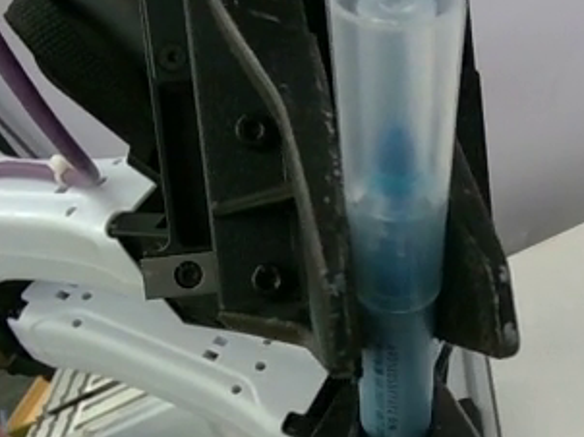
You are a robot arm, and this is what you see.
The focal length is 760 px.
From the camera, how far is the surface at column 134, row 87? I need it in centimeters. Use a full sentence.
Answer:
The range from the camera to the surface at column 134, row 87 is 25.2 cm.
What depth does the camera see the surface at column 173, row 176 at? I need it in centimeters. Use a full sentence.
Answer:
The surface at column 173, row 176 is at a depth of 17.3 cm.
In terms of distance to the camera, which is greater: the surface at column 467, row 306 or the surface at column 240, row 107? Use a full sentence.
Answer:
Between the surface at column 467, row 306 and the surface at column 240, row 107, the more distant from the lens is the surface at column 240, row 107.
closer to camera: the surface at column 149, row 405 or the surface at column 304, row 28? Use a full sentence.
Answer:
Of the two, the surface at column 149, row 405 and the surface at column 304, row 28, the one nearest the camera is the surface at column 304, row 28.
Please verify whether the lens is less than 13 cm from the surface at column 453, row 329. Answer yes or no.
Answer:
Yes.
